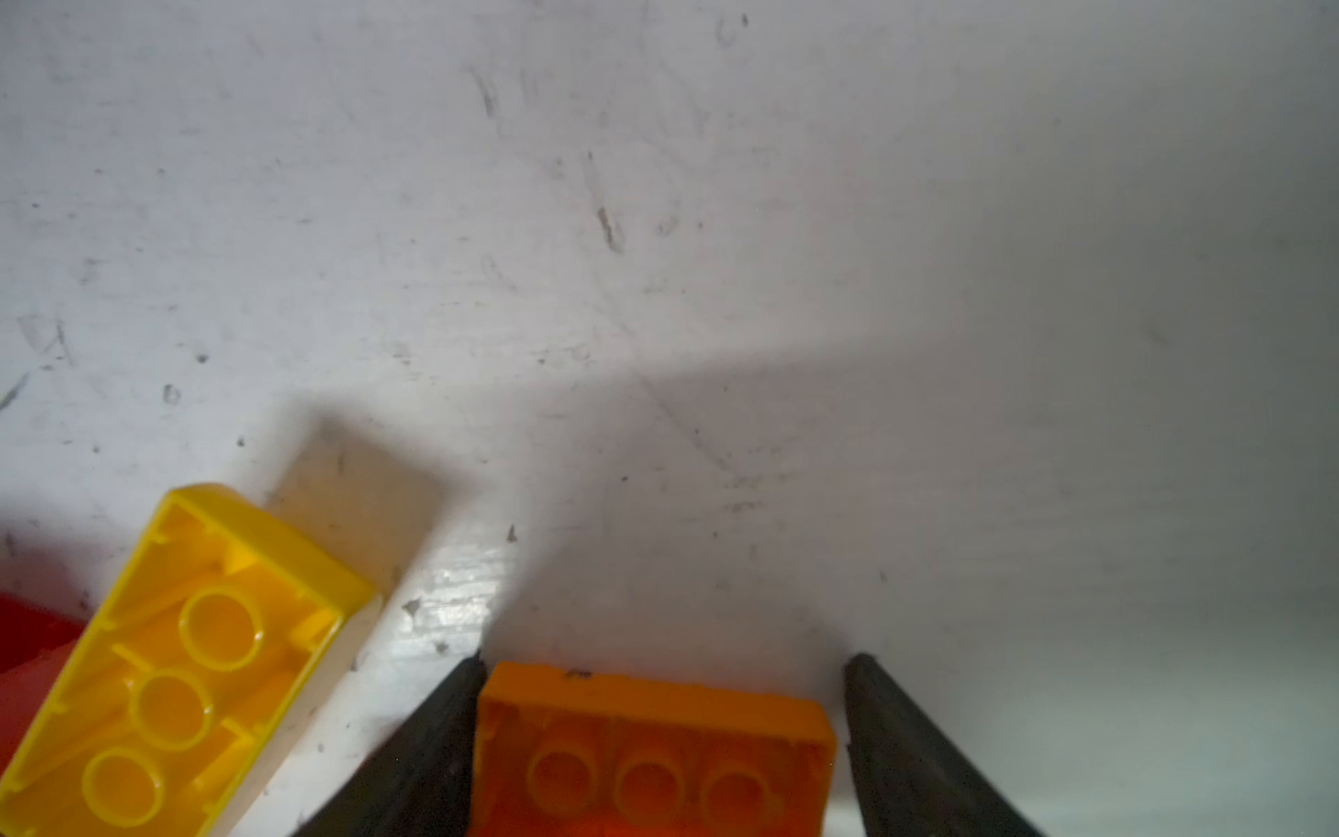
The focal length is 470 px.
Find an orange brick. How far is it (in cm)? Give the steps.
Location: (653, 754)
Edge pixels: (474, 748), (832, 775)
Apparent size = sqrt((832 - 474)^2 + (775 - 748)^2) = 359 px
Physical size: about 6.4 cm
Distance = focal length * physical size / apparent size = 470 * 6.4 / 359 = 8.4 cm
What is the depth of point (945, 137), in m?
0.085
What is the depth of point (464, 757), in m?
0.085
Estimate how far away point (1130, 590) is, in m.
0.095
